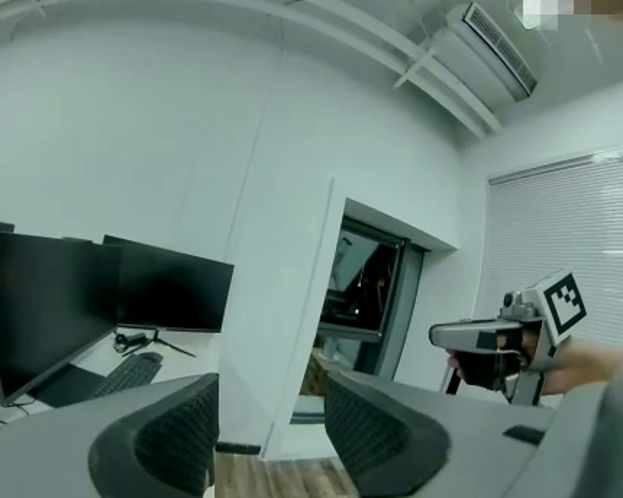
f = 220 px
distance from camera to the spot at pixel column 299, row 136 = 4 feet
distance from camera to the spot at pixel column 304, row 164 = 4 feet
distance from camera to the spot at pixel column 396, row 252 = 6 feet
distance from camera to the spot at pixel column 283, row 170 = 4 feet
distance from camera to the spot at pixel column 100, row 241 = 3 feet
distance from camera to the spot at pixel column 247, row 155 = 4 feet
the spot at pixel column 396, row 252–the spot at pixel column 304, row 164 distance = 4 feet
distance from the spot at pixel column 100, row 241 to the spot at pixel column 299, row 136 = 4 feet
